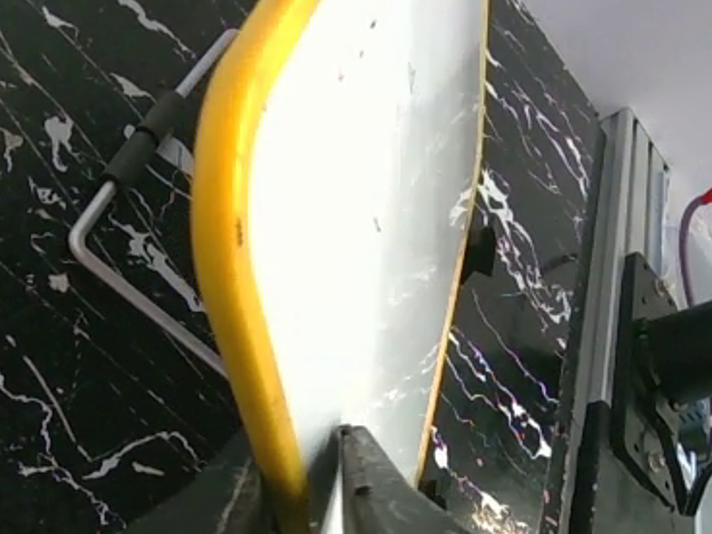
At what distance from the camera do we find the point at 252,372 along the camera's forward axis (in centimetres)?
10.1

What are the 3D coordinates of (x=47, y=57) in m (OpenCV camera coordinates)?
(-0.108, -0.073, 0.264)

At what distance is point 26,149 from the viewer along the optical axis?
0.242 metres

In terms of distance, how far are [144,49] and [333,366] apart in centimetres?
20.6

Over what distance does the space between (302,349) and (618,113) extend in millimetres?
710

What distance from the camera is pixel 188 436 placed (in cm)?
24.3

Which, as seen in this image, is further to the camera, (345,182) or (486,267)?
(486,267)

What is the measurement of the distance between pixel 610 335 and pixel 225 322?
473 millimetres

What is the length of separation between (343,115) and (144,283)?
0.144 metres

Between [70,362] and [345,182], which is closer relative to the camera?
[345,182]

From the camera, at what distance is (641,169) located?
717 millimetres

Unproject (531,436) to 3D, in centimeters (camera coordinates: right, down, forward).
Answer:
(9.4, 9.1, 40.3)

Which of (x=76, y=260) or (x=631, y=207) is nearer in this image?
(x=76, y=260)

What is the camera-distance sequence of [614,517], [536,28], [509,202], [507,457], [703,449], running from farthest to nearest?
[536,28]
[703,449]
[509,202]
[614,517]
[507,457]

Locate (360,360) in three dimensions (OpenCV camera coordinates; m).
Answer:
(0.001, 0.021, 0.166)

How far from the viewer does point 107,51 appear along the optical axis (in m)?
0.286

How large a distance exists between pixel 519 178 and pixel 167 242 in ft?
1.002

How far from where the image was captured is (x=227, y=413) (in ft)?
0.852

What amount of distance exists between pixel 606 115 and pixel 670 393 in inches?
13.45

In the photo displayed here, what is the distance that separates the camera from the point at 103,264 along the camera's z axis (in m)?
0.246

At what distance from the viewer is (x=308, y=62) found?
11.1 cm

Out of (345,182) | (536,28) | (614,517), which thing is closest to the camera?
(345,182)

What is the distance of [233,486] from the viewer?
0.107 meters
